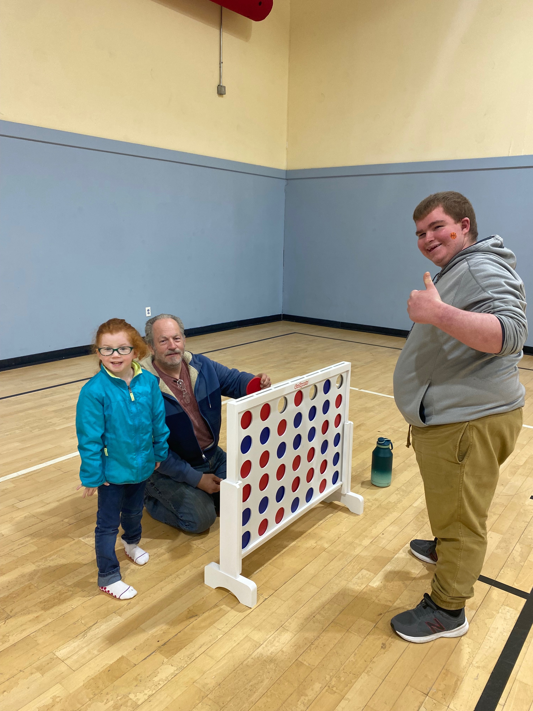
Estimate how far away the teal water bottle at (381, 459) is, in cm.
270.1
